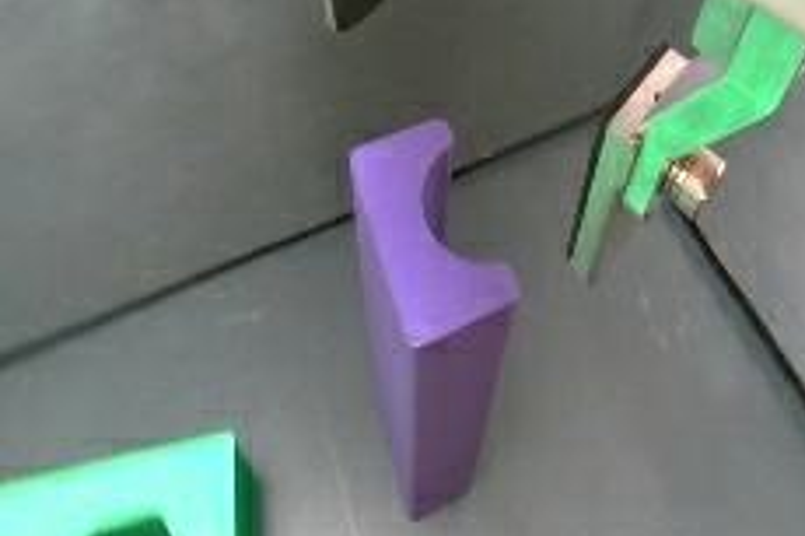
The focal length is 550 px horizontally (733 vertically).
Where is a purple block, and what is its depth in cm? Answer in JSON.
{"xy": [435, 320], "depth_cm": 15.6}
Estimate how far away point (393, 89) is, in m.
0.344
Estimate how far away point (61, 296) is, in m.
0.300
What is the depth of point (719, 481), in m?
0.288
